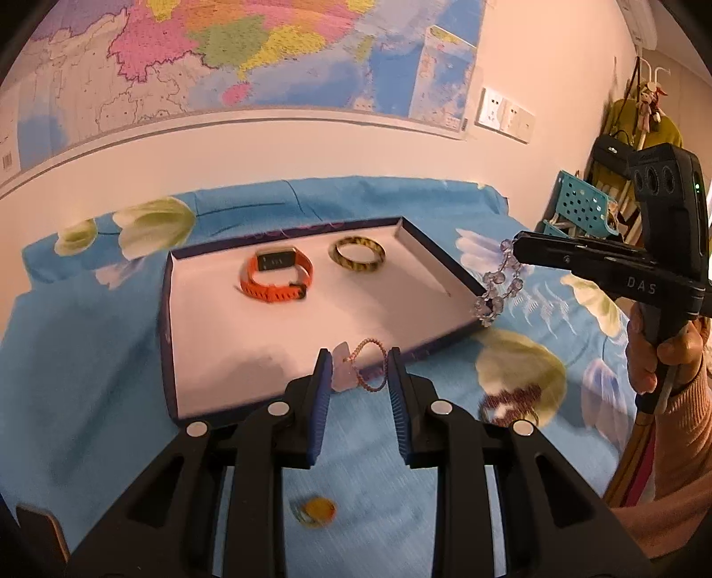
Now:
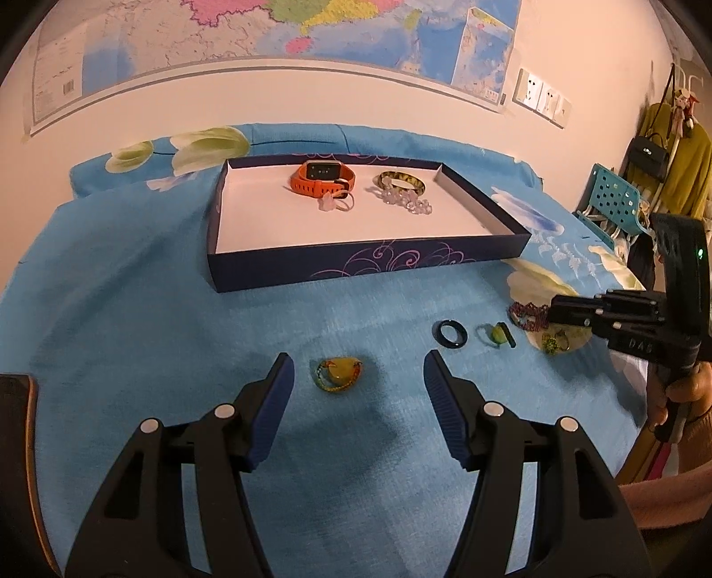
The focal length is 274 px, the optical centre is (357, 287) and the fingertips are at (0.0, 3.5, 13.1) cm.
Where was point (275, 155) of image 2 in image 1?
[221, 239]
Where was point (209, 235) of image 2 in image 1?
[166, 385]
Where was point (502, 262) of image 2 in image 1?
[470, 340]
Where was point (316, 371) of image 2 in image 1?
[296, 510]
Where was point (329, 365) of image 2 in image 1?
[306, 508]
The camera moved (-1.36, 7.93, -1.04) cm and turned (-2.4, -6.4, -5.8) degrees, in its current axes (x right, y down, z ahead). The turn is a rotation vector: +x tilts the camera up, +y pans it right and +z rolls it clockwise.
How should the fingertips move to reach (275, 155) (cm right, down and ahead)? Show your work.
In image 1: (221, 239)
Lens distortion: too large to triangulate
Depth ≈ 28.2 cm
Right of the camera ≈ -9.5 cm
Down from the camera ≈ -15.3 cm
From the fingertips = (right, down, depth) − fingertips = (-9.5, -15.3, 28.2) − (0.0, 3.5, 13.1) = (-9.5, -18.8, 15.1) cm
If I closed now, would that point be between the fingertips? no
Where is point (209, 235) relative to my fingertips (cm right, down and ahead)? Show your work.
In image 1: (166, 385)
Lens distortion: too large to triangulate
Depth ≈ 15.8 cm
Right of the camera ≈ -9.7 cm
Down from the camera ≈ -3.4 cm
From the fingertips = (right, down, depth) − fingertips = (-9.7, -3.4, 15.8) − (0.0, 3.5, 13.1) = (-9.7, -6.9, 2.7) cm
If I closed now, would that point be between the fingertips? no
